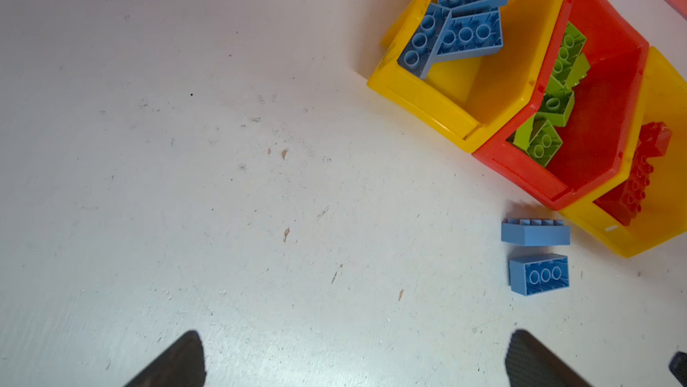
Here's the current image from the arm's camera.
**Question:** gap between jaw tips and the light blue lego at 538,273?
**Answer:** 12.1 in.

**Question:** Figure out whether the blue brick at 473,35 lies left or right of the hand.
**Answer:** Right.

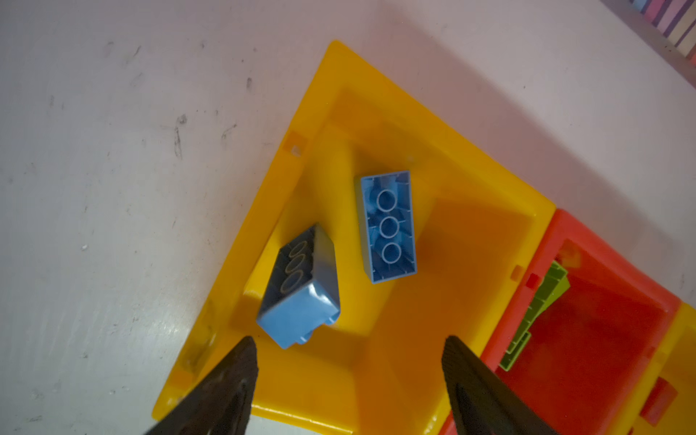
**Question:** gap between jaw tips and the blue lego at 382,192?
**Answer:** 3.5 in.

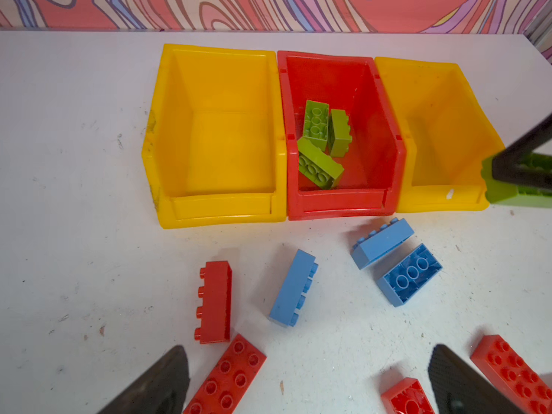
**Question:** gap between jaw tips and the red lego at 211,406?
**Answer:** 6.0 in.

